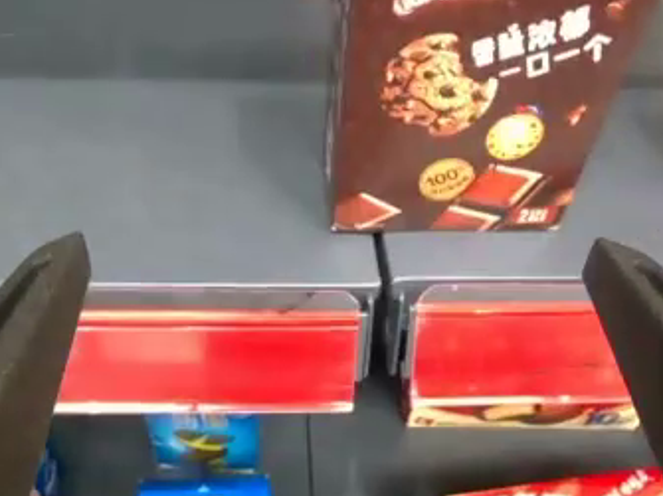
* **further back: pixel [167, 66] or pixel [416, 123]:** pixel [167, 66]
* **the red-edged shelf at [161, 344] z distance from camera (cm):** 22.4
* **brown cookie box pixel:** [487, 70]
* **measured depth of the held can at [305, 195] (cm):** held can not visible
